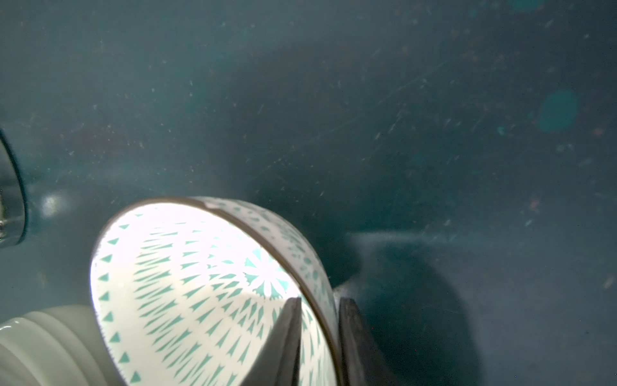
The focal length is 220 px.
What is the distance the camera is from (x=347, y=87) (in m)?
0.109

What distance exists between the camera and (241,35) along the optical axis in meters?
0.120

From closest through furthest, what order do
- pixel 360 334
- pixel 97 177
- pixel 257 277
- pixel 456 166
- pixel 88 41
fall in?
pixel 360 334 < pixel 456 166 < pixel 257 277 < pixel 88 41 < pixel 97 177

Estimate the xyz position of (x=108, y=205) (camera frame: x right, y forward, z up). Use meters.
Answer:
(-0.168, 0.179, -0.012)

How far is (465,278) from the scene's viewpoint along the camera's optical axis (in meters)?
0.108

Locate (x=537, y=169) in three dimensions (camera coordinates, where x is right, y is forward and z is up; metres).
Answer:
(0.097, 0.092, 0.008)

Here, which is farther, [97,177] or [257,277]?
[97,177]

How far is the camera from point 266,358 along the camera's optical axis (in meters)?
0.062

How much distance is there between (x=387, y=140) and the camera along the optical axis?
10.8 cm

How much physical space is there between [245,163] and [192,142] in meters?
0.041

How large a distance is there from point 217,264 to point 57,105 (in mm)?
191

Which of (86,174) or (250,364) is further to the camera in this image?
(86,174)

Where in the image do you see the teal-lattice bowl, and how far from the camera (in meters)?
(186, 284), 0.120 meters

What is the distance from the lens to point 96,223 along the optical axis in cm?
18.8

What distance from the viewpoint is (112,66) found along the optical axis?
0.151 metres

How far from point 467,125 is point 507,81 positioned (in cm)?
2.1

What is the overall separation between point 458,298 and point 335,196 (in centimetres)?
7.9

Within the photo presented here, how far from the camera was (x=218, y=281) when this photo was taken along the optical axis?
4.94 inches
